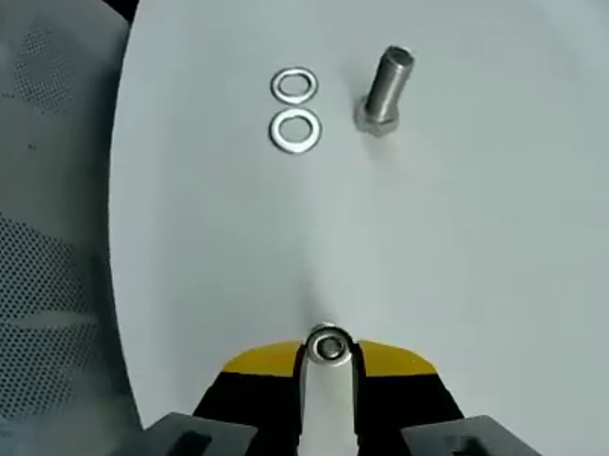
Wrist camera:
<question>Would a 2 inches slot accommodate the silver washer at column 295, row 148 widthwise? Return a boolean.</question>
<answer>True</answer>
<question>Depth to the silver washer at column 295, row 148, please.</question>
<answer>8.4 inches.</answer>
